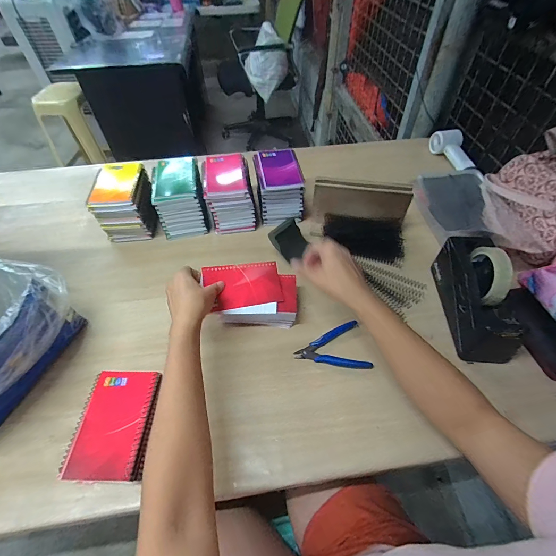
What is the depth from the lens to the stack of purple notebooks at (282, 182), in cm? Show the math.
Edges: (269, 150), (279, 225)
Real size across the line of sight ~ 17.7 cm
Apparent size = sqrt((279 - 269)**2 + (225 - 150)**2) = 76 px
Focal length ~ 300 px
Depth = focal length * real size / apparent size = 300 * 17.7 / 76 = 69.9 cm
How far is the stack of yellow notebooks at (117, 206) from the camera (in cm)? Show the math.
Edges: (122, 162), (122, 242)
Real size across the line of sight ~ 18.2 cm
Apparent size = 242 - 162 = 80 px
Depth = focal length * real size / apparent size = 300 * 18.2 / 80 = 68.2 cm
